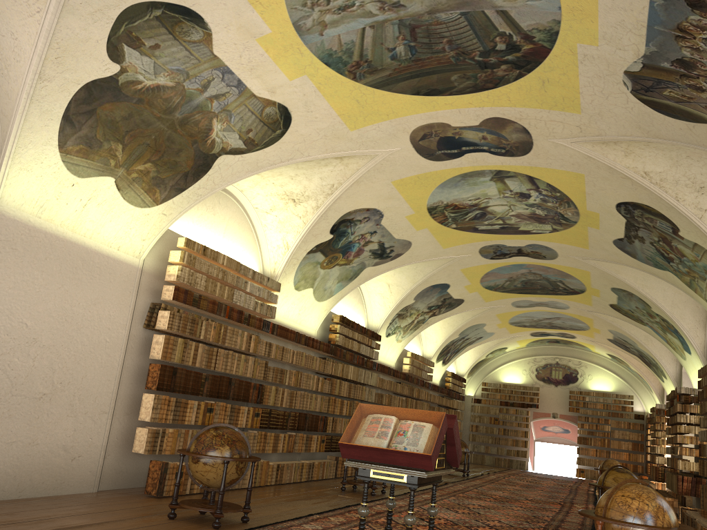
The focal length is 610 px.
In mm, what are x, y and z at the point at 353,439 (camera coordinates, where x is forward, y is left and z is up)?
(7995, 5, -2126)

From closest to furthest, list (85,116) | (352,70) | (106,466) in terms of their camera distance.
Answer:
(85,116), (352,70), (106,466)

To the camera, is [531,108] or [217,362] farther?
[217,362]

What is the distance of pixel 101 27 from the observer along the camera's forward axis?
8205mm

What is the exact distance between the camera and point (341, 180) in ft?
45.4

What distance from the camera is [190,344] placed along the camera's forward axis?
39.5 feet

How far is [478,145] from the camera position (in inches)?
497

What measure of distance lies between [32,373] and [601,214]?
12236mm

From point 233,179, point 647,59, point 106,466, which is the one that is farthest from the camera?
point 233,179

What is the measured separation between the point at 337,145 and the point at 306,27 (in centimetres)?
343

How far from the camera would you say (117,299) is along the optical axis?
10973 millimetres

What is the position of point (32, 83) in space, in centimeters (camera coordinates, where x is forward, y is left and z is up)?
(830, 435, 262)

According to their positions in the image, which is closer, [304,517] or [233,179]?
[304,517]

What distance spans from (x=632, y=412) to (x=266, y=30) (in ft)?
108

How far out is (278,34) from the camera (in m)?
9.18

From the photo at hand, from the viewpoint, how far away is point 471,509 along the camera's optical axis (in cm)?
1419

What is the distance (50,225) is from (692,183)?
11201 mm

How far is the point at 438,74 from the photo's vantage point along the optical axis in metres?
10.3

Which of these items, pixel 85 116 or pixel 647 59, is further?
pixel 85 116

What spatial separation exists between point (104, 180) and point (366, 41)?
4.81 meters

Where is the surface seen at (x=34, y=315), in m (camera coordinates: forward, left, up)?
(9.38, 4.88, -0.58)

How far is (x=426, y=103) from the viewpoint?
11.2 meters

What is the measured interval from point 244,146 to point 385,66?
308cm
